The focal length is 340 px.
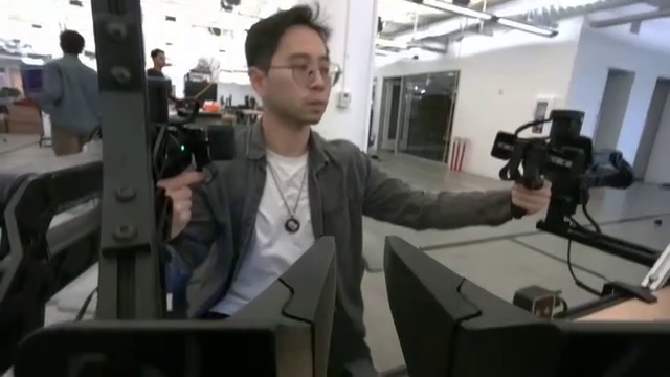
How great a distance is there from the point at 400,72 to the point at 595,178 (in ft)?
17.385

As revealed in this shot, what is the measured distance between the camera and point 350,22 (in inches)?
97.35

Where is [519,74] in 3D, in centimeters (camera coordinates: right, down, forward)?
(266.9, -164.1, 478.0)

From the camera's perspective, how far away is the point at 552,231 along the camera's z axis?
0.806 metres

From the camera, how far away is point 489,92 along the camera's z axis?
5.036 m

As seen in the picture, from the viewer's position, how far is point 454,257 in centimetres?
264.4

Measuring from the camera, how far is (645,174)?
485.1cm

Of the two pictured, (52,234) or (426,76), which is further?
(426,76)

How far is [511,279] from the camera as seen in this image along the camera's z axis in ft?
7.689

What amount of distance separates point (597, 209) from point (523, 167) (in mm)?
4276

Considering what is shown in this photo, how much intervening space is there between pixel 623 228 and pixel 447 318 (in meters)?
4.578

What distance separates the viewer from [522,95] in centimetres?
478.5

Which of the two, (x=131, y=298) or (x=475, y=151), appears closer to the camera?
(x=131, y=298)

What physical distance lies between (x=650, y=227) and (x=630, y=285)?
13.783 ft

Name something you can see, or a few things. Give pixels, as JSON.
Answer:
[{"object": "person", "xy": [288, 211]}]

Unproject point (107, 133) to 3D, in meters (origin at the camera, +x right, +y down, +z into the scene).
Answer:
(-0.096, -0.024, 0.144)

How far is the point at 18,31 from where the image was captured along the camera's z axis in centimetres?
375.7

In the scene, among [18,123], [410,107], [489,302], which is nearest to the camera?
[489,302]
